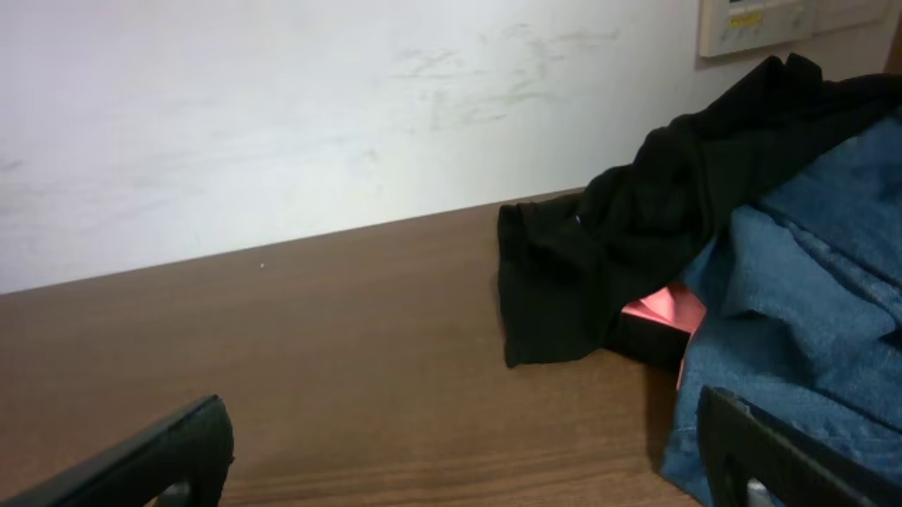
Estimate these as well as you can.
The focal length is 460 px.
What distance along the pointing axis separates the jaws from the black garment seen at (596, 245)?

About 24.8 centimeters along the axis.

How far left or right of the fingertips is the black garment?

Something like 11.2 centimeters to the right.

